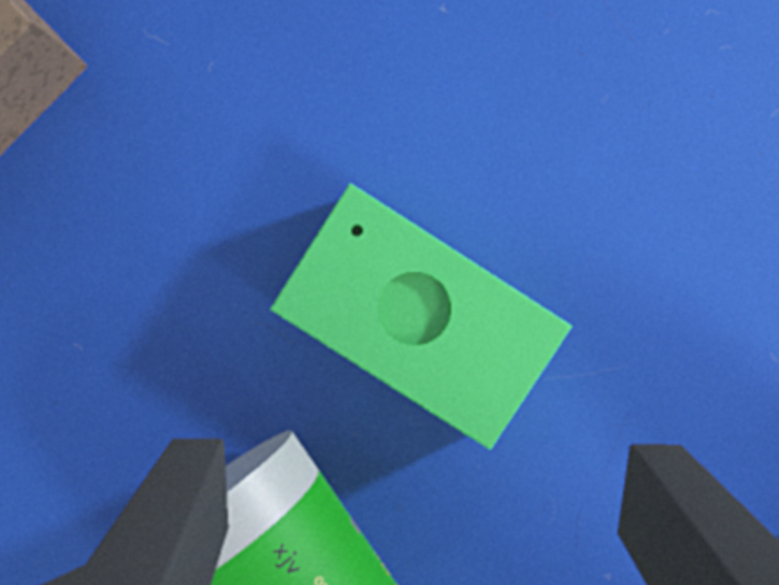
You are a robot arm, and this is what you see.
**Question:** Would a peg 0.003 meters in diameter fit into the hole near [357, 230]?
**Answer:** yes

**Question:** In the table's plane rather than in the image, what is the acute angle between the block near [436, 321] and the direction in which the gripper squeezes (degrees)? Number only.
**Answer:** 32

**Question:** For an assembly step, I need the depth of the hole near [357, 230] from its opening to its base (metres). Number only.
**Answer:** 0.006

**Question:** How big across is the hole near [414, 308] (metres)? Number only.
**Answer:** 0.024

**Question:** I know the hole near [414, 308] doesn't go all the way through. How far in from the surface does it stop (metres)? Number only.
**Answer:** 0.004

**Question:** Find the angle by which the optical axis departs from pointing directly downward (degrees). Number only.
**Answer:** 2

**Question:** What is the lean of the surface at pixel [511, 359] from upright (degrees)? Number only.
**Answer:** 90

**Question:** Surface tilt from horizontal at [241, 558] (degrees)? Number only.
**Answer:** 19

